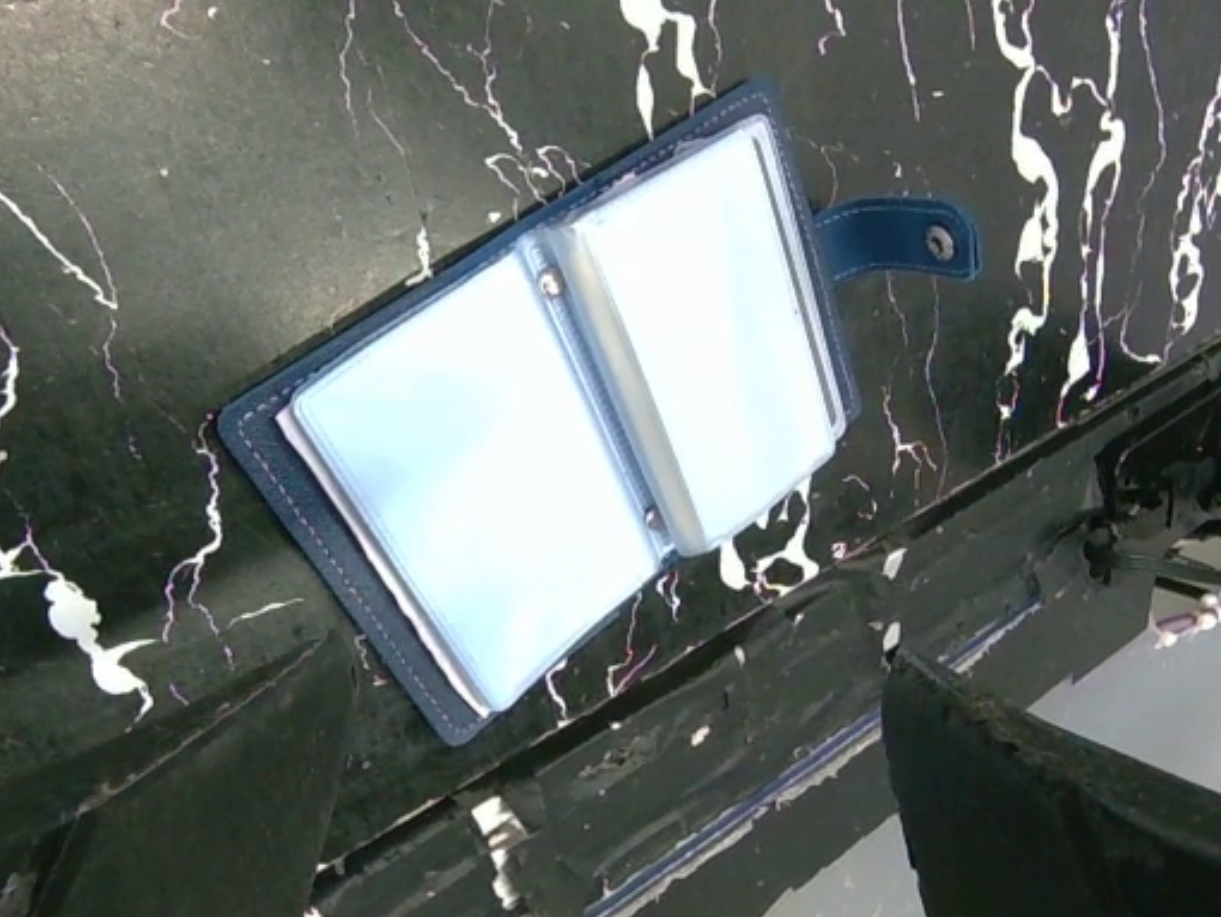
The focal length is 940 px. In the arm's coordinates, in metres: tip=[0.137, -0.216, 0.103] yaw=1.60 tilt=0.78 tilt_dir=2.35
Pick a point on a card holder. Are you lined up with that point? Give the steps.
Card holder: at (570, 403)
Where the gripper would land if lowered straight down: (407, 519)
Gap right in the image: about 0.044 m
Gap up in the image: about 0.020 m
Image right, in the arm's axes = (cos(yaw), sin(yaw)) = (cos(1.60), sin(1.60)) = (-0.029, 1.000)
Image up, in the arm's axes = (-sin(yaw), cos(yaw)) = (-1.000, -0.029)
Move = gap right * image right + gap up * image up = 0.044 * (-0.029, 1.000) + 0.020 * (-1.000, -0.029) = (-0.021, 0.043) m
Target = tip + move = (0.137, -0.216) + (-0.021, 0.043) = (0.116, -0.173) m
Length of the move = sqrt((-0.021)^2 + 0.043^2) = 0.048 m
Lined up (within 0.02 m)? 0.048 >= 0.02, so no
